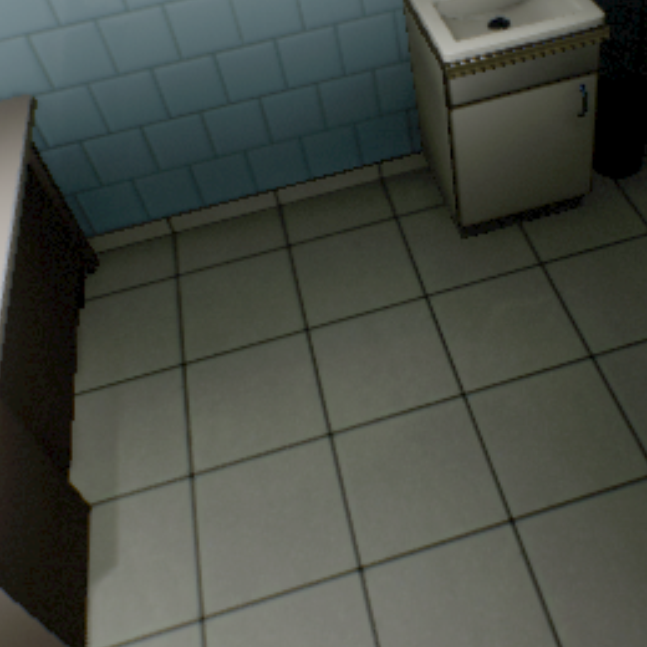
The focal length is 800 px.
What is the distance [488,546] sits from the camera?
257 cm

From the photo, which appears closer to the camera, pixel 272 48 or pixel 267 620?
pixel 267 620

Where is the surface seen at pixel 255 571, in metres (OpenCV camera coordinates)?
(-0.20, 0.76, 2.69)

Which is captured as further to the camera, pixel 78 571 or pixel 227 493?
pixel 227 493

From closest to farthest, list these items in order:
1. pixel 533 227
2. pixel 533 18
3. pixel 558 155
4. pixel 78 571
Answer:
1. pixel 78 571
2. pixel 533 18
3. pixel 558 155
4. pixel 533 227

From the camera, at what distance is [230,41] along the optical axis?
10.2 feet

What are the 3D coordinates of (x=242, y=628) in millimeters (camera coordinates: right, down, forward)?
(-224, 897, 2587)

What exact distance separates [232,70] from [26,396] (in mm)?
1470

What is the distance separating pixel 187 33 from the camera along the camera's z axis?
3058mm

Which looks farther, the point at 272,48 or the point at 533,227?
the point at 533,227

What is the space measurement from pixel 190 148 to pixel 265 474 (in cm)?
145

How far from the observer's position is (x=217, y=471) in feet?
9.66

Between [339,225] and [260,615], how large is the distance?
1.69 m

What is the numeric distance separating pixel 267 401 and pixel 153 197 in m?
1.16

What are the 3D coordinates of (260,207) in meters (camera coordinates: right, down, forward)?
(-0.28, -0.56, 3.75)

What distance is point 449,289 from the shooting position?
128 inches

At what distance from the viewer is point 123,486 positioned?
2.99 m

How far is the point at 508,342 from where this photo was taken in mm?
3027

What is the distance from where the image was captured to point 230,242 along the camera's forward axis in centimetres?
368

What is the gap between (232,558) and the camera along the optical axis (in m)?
2.73

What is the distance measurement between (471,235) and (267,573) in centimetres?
159

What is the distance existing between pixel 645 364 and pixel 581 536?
2.32 ft

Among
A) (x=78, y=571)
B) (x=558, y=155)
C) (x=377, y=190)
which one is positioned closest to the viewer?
(x=78, y=571)
